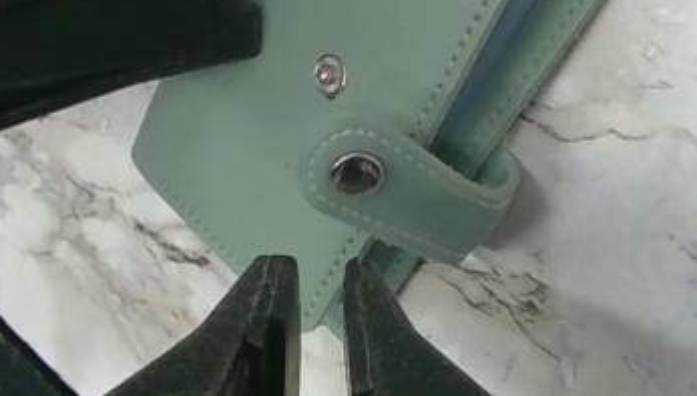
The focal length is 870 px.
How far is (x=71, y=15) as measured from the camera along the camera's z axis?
0.557 feet

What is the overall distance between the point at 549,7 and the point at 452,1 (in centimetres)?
1.9

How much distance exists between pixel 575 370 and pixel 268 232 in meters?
0.072

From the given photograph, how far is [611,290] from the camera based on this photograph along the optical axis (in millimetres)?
168

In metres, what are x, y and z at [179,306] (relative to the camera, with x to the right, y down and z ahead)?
(-0.047, 0.030, 0.243)

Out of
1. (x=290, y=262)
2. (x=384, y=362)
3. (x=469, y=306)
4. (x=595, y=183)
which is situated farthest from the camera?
(x=469, y=306)

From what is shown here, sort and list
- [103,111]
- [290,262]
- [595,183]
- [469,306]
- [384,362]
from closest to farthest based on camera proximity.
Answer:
1. [384,362]
2. [290,262]
3. [595,183]
4. [469,306]
5. [103,111]

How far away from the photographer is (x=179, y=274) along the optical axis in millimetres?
242

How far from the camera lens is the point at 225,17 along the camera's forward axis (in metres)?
0.183

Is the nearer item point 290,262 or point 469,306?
point 290,262

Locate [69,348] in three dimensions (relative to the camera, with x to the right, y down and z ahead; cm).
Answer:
(-8.9, 4.8, 27.8)

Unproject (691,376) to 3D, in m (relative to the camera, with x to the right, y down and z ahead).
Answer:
(0.063, 0.033, 0.161)

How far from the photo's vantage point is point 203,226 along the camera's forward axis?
20.7 cm

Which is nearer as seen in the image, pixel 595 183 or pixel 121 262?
pixel 595 183

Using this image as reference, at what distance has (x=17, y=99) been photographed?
17.1 cm

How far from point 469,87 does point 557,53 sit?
0.018 metres

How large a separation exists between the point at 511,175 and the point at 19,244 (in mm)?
184

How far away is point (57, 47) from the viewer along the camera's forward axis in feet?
0.564

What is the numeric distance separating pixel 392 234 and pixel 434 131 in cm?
2.2

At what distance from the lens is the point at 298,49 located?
7.29 inches

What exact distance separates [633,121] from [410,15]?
0.152ft

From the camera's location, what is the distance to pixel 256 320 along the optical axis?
0.364 feet
